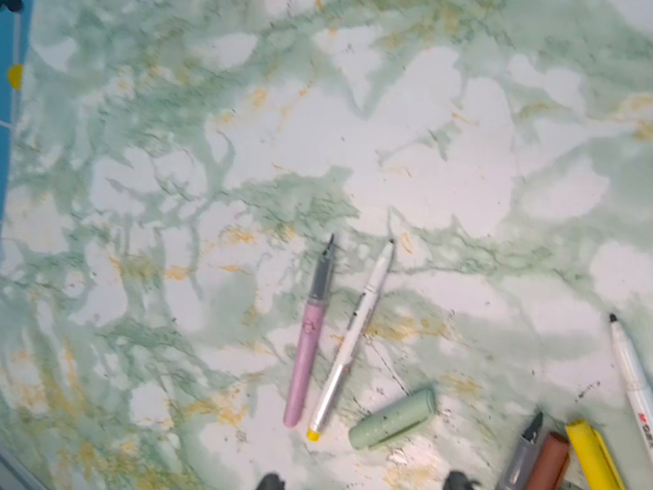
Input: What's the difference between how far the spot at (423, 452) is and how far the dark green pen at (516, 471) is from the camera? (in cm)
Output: Estimated 3.4 cm.
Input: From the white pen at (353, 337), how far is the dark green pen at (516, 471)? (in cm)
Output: approx 10.8 cm
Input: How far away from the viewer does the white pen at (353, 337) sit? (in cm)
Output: The depth is 25.6 cm.
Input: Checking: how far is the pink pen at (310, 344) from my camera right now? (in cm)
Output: The camera is 27.4 cm from the pink pen at (310, 344).
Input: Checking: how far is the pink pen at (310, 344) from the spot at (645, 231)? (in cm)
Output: Roughly 19.1 cm.
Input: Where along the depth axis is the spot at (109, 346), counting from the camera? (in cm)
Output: Looks like 39.0 cm.
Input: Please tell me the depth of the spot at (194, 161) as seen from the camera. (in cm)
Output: I'd estimate 33.7 cm.
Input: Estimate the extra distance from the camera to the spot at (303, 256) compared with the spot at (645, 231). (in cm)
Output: About 9.7 cm.
